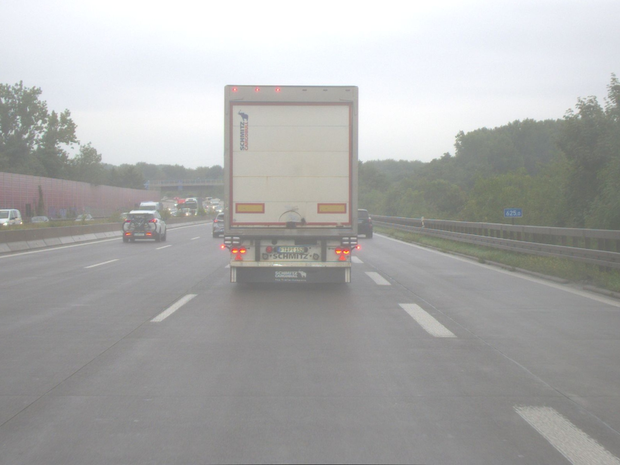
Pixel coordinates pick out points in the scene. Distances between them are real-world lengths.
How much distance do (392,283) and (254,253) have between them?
4.45 meters

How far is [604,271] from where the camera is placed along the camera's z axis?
96.2ft

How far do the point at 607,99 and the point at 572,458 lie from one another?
144 feet

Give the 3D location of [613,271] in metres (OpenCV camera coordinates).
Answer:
(6.65, 0.85, 29.11)

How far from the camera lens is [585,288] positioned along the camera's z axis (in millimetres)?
26522

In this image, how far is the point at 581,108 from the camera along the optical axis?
168ft

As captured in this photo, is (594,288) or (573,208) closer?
(594,288)

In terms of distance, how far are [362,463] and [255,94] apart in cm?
1705

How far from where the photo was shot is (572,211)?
170 feet

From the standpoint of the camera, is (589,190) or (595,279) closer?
(595,279)

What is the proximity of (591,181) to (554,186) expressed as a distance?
10.6 metres

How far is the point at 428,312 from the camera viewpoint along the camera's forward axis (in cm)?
2009

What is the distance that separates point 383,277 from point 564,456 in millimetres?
22257

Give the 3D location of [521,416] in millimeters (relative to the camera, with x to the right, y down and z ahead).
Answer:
(1601, 1388, 10071)

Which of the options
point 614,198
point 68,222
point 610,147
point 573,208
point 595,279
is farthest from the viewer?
point 68,222

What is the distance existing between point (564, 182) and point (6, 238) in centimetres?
2248

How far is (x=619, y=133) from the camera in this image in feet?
161

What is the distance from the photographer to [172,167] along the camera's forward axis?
24374 mm

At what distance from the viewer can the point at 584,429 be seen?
9.36 metres

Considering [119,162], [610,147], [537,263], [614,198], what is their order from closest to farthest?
[119,162]
[537,263]
[614,198]
[610,147]

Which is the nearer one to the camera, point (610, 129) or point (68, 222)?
point (610, 129)

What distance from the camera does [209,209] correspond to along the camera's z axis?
2461 cm

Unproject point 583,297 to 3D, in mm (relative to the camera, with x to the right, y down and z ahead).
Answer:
(4920, 1170, 23926)
